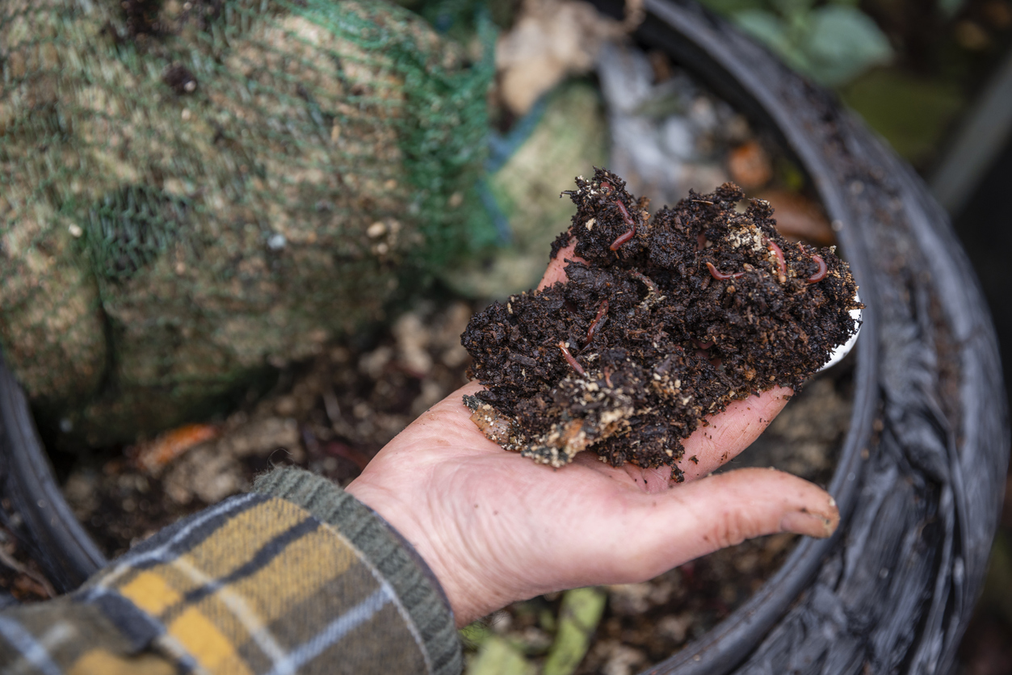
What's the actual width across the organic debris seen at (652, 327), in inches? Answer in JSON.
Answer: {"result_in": 5.1}
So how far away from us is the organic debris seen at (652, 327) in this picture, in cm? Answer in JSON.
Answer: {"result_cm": 25.1}
